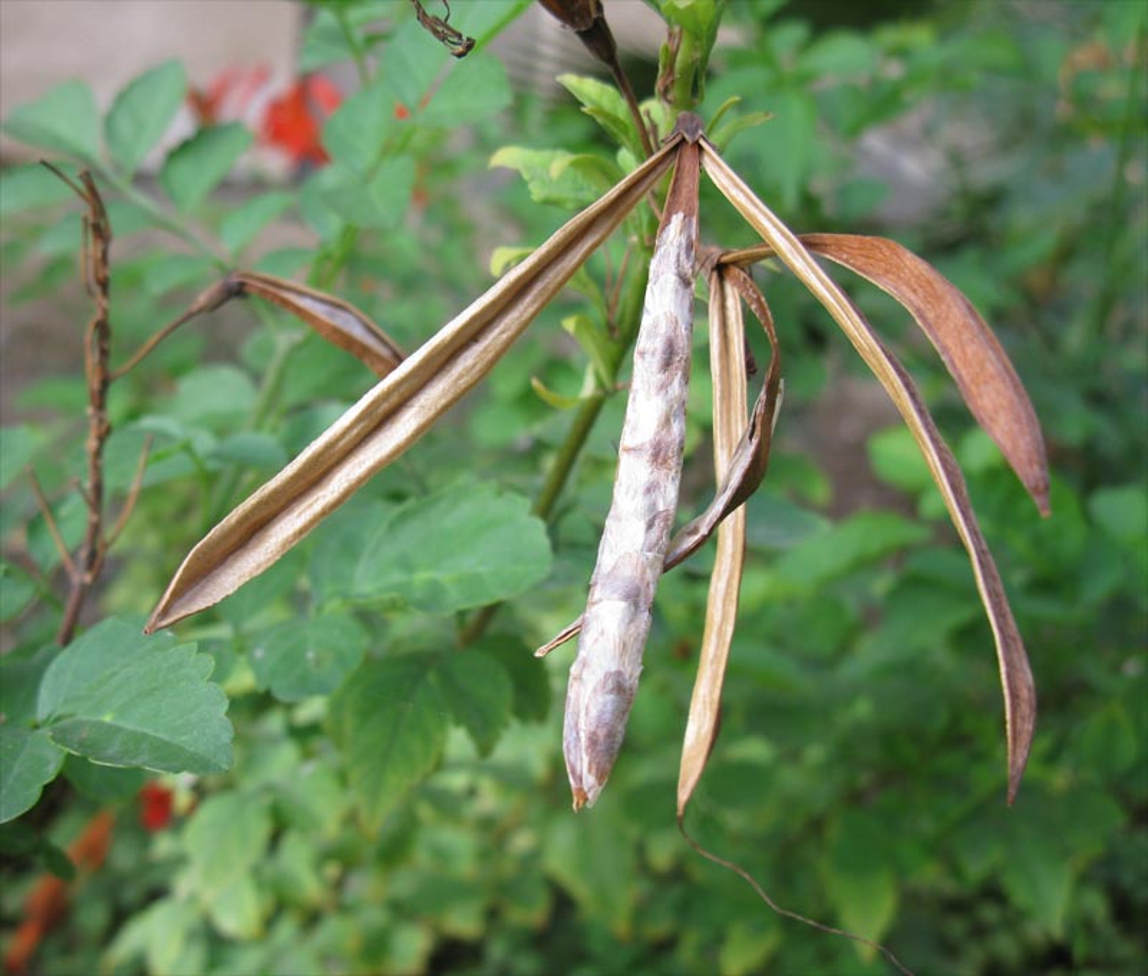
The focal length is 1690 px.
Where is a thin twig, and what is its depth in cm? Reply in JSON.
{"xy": [98, 401], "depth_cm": 30.7}
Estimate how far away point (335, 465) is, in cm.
22.5
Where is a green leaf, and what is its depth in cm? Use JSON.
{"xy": [455, 550], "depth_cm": 30.0}
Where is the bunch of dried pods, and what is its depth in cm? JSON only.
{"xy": [649, 437], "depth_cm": 22.4}
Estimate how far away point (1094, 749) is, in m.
0.42
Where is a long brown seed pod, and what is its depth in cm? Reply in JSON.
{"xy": [637, 495], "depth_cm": 22.1}
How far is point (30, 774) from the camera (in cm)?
24.8
